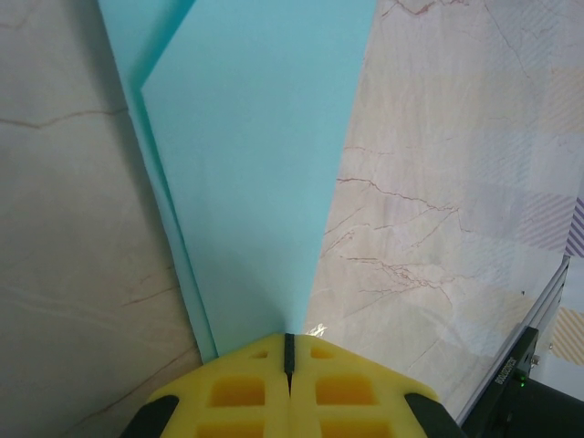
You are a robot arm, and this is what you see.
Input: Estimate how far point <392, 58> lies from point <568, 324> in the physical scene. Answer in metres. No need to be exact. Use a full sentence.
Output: In the real scene, point <568, 324> and point <392, 58> are separated by 0.64m, point to point.
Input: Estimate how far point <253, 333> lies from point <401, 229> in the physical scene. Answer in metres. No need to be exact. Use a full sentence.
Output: In the real scene, point <401, 229> and point <253, 333> are separated by 0.07m, point to point.
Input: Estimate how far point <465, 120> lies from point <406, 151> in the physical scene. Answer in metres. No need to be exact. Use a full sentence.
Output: In the real scene, point <406, 151> and point <465, 120> are separated by 0.05m, point to point.
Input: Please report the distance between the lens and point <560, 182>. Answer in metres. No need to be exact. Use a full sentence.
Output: From where the picture was taken, point <560, 182> is about 0.34m away.
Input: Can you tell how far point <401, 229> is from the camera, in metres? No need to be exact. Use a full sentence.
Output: The depth at point <401, 229> is 0.13m.
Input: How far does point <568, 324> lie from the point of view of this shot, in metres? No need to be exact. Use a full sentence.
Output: The photo places point <568, 324> at a depth of 0.55m.
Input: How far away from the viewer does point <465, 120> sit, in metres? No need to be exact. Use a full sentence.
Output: The distance from the camera to point <465, 120> is 0.15m.
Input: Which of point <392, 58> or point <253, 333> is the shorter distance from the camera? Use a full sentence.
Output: Of point <392, 58> and point <253, 333>, the shallower in depth is point <253, 333>.
